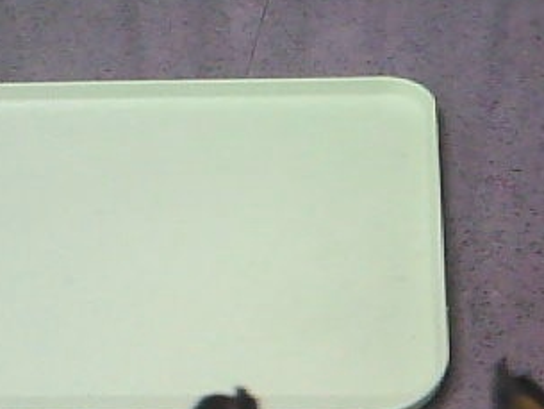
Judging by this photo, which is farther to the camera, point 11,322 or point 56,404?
point 11,322

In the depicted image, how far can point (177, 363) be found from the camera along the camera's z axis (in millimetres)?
405

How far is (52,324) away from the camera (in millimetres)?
433

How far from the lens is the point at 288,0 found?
0.69 meters

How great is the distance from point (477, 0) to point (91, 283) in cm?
37.7

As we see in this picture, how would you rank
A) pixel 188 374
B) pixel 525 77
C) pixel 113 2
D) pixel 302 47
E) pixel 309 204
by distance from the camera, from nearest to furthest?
pixel 188 374, pixel 309 204, pixel 525 77, pixel 302 47, pixel 113 2

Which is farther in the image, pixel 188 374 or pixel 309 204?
pixel 309 204

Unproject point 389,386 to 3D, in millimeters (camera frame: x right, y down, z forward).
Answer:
(51, 80, 380)

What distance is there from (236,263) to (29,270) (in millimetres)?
105

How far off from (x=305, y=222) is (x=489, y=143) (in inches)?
5.06

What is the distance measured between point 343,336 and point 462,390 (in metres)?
0.06

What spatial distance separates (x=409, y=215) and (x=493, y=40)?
203 mm

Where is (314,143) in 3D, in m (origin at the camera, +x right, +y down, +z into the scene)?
(0.026, -0.036, 0.527)

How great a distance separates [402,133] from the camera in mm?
528

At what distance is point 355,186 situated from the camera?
49.2 centimetres

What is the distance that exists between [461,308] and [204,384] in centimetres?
12.6

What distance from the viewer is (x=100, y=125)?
56.1 centimetres

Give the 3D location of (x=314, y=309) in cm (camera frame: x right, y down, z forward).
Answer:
(2.1, 5.1, 42.1)

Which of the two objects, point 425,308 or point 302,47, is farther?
point 302,47

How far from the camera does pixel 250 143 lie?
0.53 meters

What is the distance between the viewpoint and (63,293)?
447mm

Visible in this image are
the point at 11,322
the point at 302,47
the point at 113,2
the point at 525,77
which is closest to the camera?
the point at 11,322

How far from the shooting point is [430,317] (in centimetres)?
40.9
